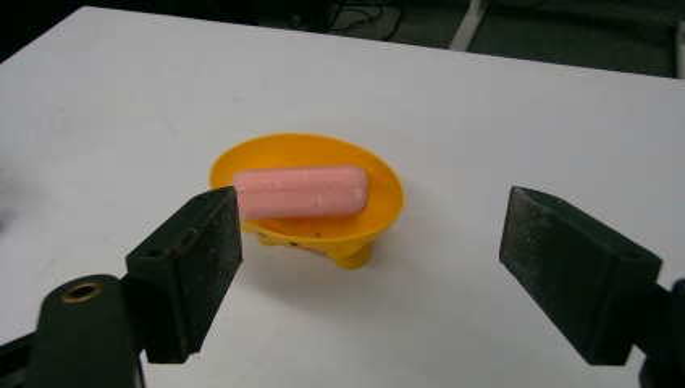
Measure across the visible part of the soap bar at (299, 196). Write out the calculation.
Actual span ≈ 2.8 cm
Opposite edges: (298, 167), (301, 217)
Apparent span = sqrt((301 - 298)^2 + (217 - 167)^2) = 50 px
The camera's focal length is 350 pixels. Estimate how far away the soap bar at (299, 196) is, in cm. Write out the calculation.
Depth = focal length * actual span / apparent span = 350 * 2.8 / 50 = 19.6 cm
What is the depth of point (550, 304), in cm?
7.9
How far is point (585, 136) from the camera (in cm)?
27.6
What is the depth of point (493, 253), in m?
0.23
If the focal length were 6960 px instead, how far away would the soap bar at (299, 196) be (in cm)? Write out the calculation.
Depth = focal length * actual span / apparent span = 6960 * 2.8 / 50 = 389.8 cm
